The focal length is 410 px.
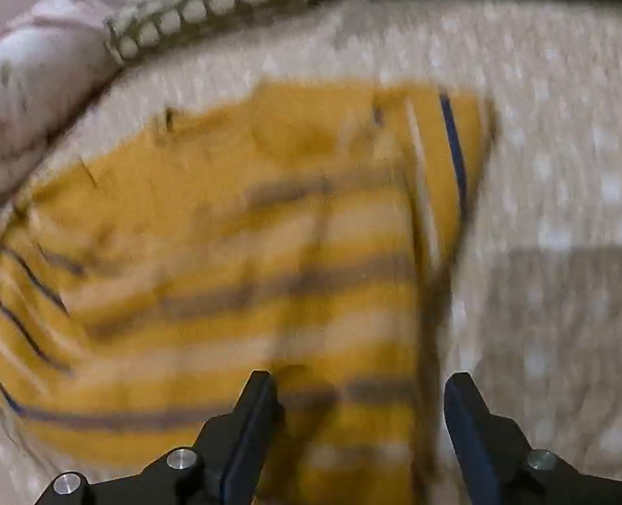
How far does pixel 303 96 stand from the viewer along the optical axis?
0.933 feet

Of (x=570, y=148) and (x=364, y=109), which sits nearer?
(x=570, y=148)

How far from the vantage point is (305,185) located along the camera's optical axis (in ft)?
0.647

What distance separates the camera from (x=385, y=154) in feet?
0.659

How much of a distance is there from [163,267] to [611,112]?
0.285 meters

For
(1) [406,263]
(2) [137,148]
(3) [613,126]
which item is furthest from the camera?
(2) [137,148]

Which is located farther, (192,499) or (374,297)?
(374,297)

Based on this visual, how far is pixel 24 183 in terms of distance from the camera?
0.537 m

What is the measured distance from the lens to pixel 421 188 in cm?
18.5

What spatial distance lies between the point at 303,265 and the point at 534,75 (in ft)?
0.750

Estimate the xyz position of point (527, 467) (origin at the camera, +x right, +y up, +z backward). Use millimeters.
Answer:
(44, -44, -66)

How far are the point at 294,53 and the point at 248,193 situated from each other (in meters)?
0.260

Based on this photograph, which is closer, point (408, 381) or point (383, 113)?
point (408, 381)

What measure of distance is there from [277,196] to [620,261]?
168 mm

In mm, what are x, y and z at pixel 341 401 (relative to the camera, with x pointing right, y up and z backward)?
(10, -51, -133)

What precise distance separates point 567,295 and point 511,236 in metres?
0.041

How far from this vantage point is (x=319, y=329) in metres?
0.152

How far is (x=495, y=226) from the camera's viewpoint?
0.606 feet

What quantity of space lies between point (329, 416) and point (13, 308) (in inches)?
8.69

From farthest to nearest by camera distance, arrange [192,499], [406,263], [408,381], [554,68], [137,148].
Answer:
1. [137,148]
2. [554,68]
3. [406,263]
4. [408,381]
5. [192,499]

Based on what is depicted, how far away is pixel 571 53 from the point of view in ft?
0.804

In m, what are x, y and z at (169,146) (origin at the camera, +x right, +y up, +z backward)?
(-0.124, 0.091, -0.329)

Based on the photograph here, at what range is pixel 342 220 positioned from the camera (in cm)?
17.7
